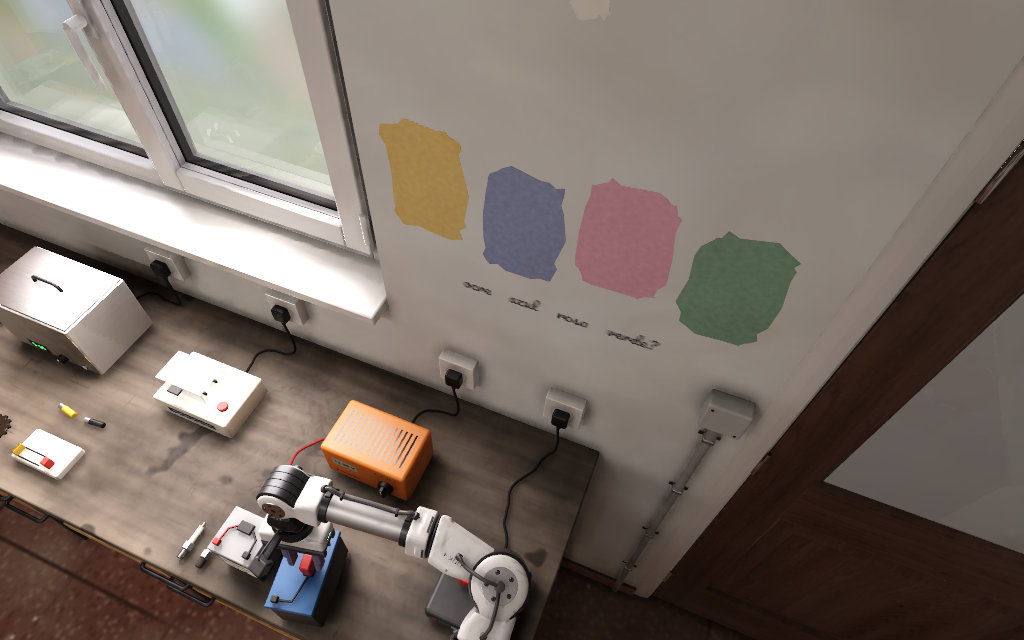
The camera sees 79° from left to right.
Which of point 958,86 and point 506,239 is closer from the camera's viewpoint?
point 958,86

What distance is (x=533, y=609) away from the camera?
122.7 cm

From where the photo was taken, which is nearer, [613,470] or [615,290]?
[615,290]

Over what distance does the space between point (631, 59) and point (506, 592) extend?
2.394 ft

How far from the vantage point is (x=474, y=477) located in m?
1.391

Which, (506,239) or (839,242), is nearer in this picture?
(839,242)

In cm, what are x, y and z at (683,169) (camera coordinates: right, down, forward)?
(22.2, -19.5, 80.4)

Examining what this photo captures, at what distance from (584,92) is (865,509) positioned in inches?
39.90

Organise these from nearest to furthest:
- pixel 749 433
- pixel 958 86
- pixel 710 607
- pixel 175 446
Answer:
pixel 958 86 → pixel 749 433 → pixel 175 446 → pixel 710 607

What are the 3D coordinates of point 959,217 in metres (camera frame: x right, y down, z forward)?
(0.523, -0.120, 0.725)

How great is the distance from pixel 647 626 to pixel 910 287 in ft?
5.236

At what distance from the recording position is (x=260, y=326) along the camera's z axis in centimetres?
162.3

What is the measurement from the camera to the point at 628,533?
5.689ft

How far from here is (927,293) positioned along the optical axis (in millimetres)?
819

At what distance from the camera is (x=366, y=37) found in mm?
842

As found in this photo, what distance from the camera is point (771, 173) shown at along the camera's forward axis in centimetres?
76.0

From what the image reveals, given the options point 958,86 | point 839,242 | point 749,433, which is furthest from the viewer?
point 749,433

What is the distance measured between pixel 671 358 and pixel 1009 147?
568 millimetres

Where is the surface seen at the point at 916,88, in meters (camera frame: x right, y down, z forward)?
(0.410, -0.235, 0.630)

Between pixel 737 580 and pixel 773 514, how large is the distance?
1.499 feet

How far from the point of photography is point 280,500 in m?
0.930

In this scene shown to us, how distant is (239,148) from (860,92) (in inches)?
48.22

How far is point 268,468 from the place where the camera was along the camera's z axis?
1.386 meters
